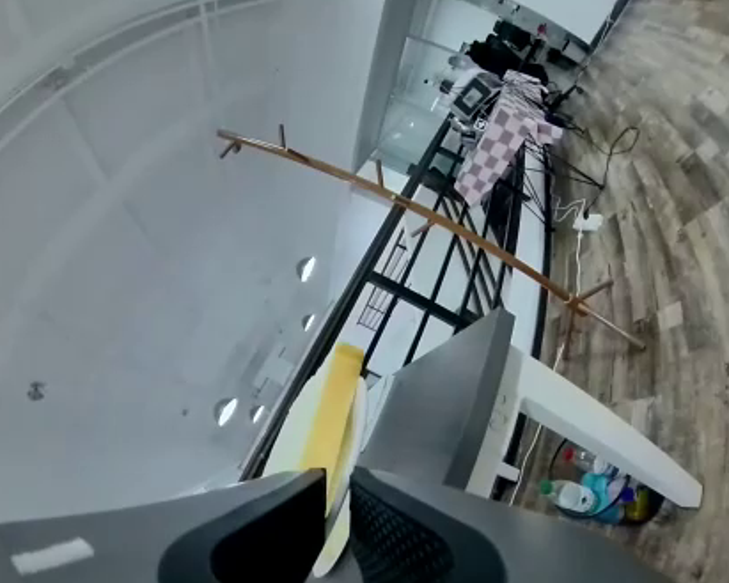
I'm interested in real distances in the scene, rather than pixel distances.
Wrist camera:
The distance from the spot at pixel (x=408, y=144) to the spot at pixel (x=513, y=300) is 13.8 feet.
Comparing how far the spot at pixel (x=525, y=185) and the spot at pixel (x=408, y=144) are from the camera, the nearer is the spot at pixel (x=525, y=185).
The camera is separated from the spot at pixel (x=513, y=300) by 5.3 feet.
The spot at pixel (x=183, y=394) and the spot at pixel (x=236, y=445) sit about 7.9 feet from each other.
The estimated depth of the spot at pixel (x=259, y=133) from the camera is 11.1 feet.
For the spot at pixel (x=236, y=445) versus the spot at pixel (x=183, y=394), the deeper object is the spot at pixel (x=236, y=445).
